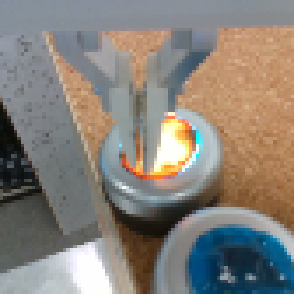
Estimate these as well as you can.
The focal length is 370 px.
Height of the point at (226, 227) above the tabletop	4 centimeters
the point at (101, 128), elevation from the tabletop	0 centimeters
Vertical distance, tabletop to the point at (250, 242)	4 centimeters
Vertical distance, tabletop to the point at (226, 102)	0 centimeters
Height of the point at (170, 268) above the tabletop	4 centimeters
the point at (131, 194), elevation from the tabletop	3 centimeters
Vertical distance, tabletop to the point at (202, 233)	4 centimeters
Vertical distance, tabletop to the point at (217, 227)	4 centimeters
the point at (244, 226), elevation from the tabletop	4 centimeters
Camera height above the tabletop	19 centimeters
